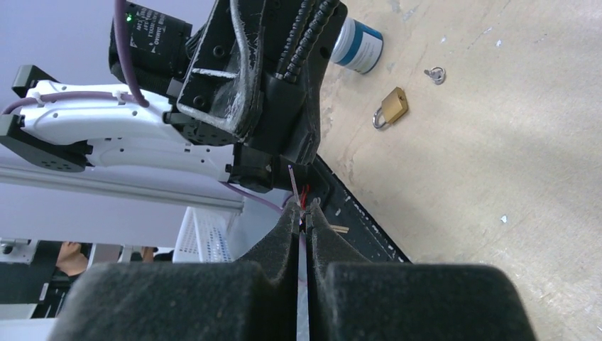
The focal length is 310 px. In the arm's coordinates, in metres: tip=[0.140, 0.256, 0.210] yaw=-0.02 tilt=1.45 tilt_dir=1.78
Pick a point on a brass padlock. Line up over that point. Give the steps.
Brass padlock: at (394, 104)
Where the gripper would land: (532, 244)
Offset right in the image ≈ -0.101 m
Offset up in the image ≈ 0.189 m
Image right, in the arm's axes = (cos(yaw), sin(yaw)) = (cos(-0.02), sin(-0.02)) = (1.000, -0.020)
Image up, in the arm's axes = (-sin(yaw), cos(yaw)) = (0.020, 1.000)
Move = offset right * image right + offset up * image up = -0.101 * (1.000, -0.020) + 0.189 * (0.020, 1.000) = (-0.097, 0.191) m
New position = tip + move = (0.140, 0.256) + (-0.097, 0.191) = (0.043, 0.447) m
Distance to move = sqrt((-0.097)^2 + 0.191^2) = 0.214 m
Already lined up (within 0.02 m)? 0.214 >= 0.02, so no
